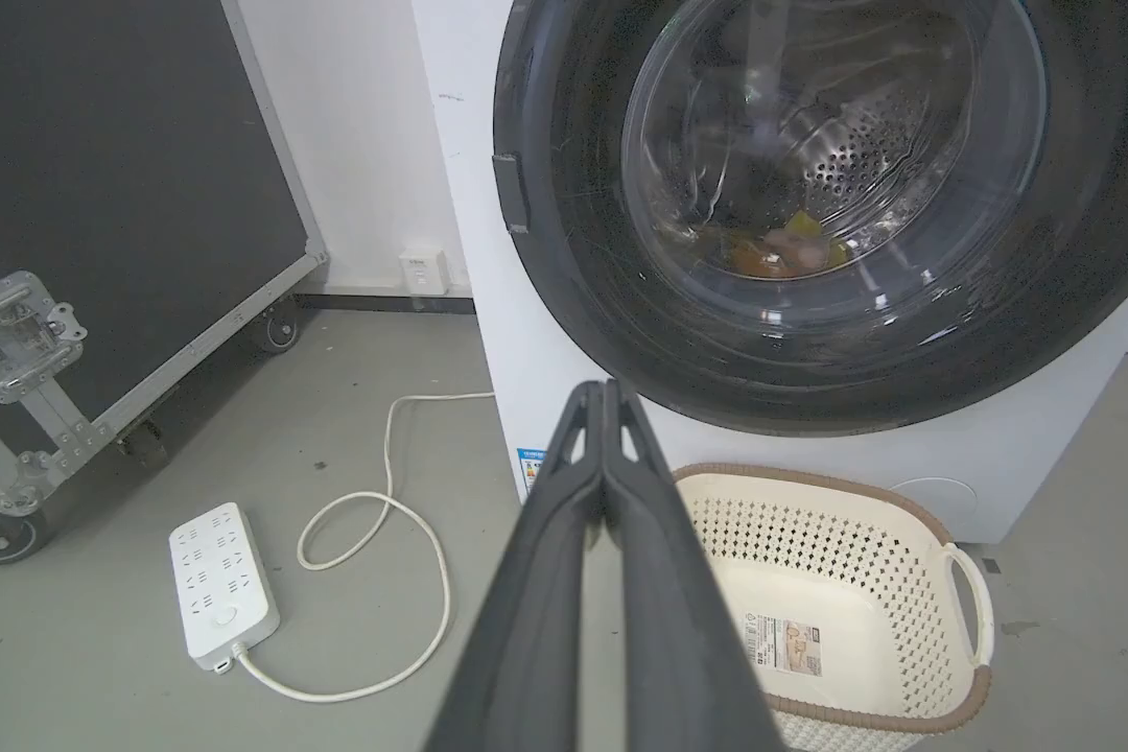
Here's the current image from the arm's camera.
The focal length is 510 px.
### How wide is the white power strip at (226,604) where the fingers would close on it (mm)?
107

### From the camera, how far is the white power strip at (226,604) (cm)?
62.4

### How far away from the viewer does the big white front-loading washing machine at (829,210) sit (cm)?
44.9

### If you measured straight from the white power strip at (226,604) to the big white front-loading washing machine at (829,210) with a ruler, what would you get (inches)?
32.5

